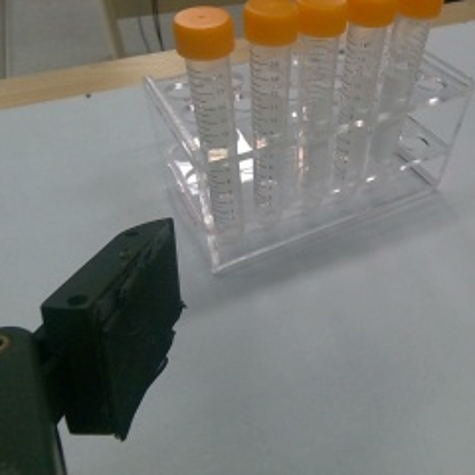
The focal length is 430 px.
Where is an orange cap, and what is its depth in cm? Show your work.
Pixel: (202, 24)
Edges: (175, 33), (232, 33)
Span in the image = 232 - 175 = 57 px
True span ≈ 2.0 cm
Depth = focal length × true span / span in the image = 430 × 2.0 / 57 = 15.1 cm
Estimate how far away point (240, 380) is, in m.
0.18
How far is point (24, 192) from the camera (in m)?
0.27
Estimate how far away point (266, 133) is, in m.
0.19
